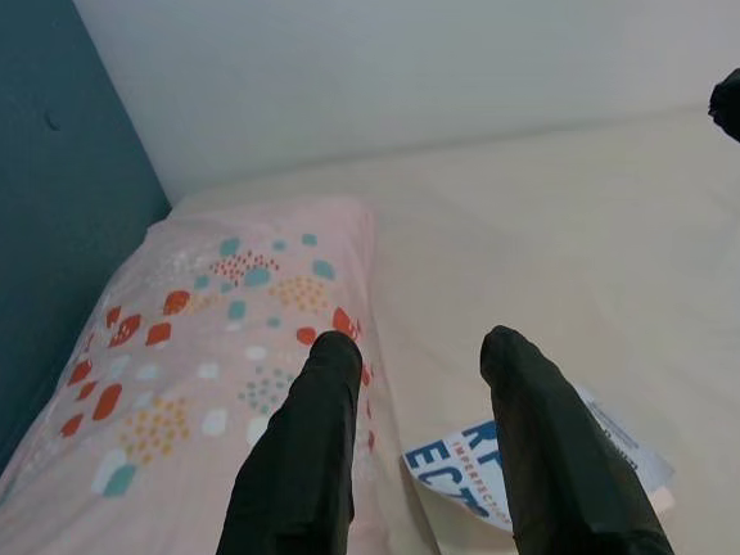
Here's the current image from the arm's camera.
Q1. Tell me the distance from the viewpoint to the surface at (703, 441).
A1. 455 mm.

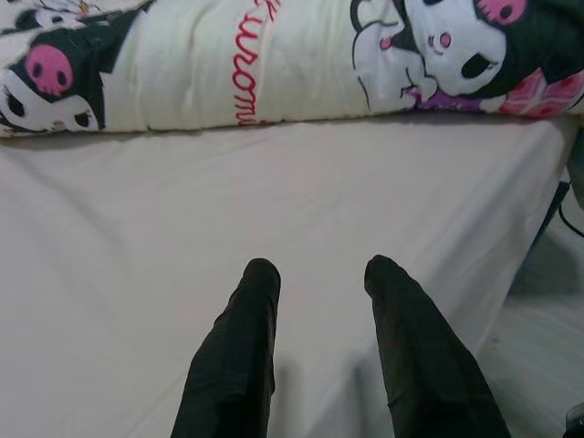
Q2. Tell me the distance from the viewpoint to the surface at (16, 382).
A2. 216 mm.

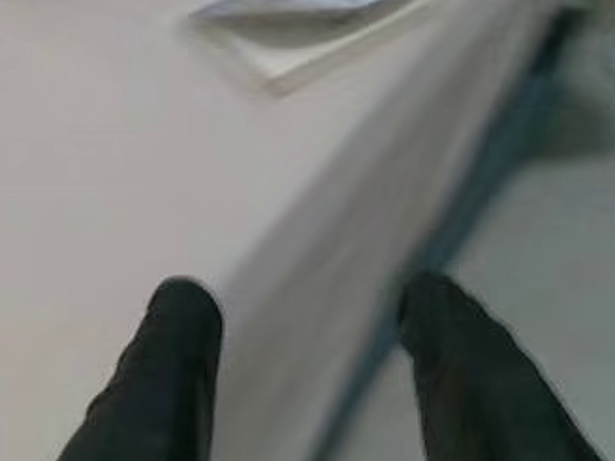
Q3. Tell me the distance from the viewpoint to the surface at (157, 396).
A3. 77 mm.

